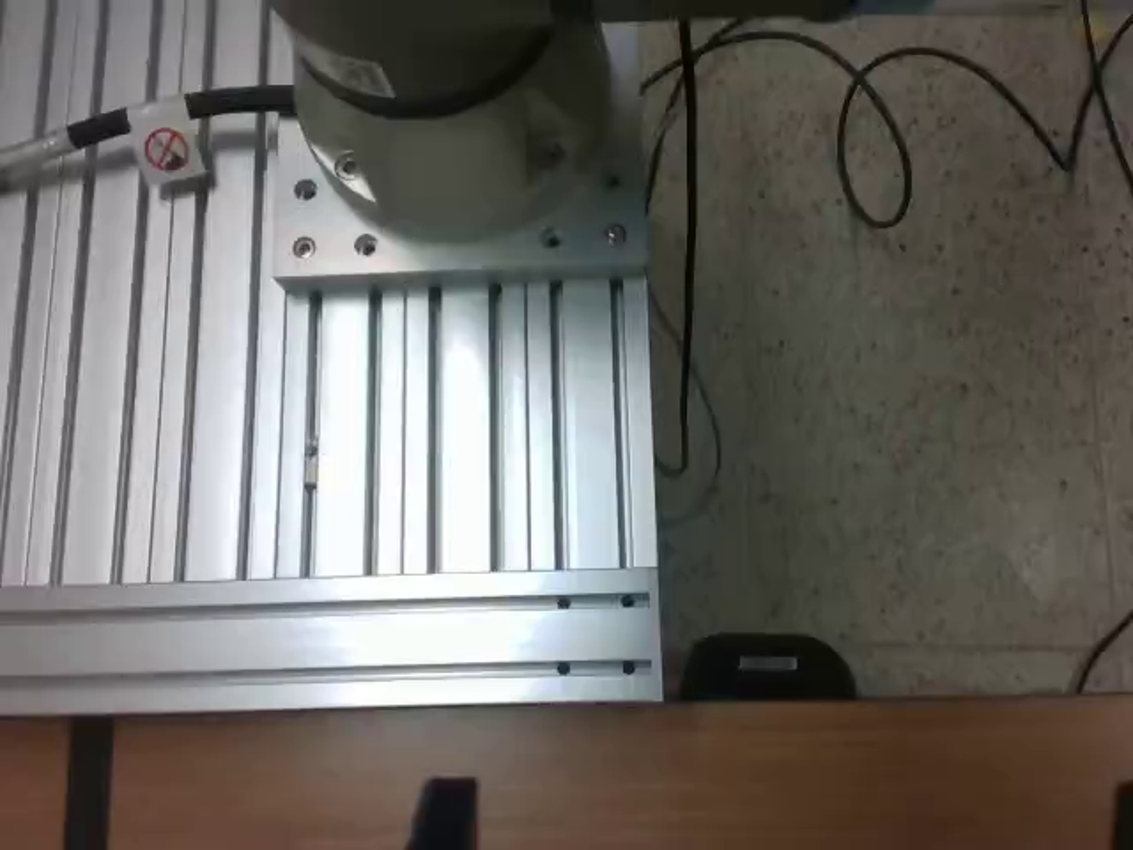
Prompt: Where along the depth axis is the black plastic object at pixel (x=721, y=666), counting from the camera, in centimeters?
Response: 82.2

